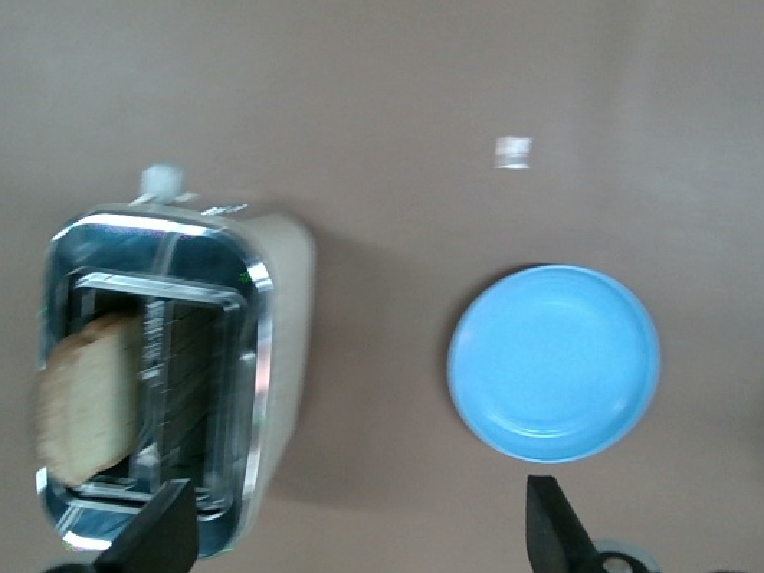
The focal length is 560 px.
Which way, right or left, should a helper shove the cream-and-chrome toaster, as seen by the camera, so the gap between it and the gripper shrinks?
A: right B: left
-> A
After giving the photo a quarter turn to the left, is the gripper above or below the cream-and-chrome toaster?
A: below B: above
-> B
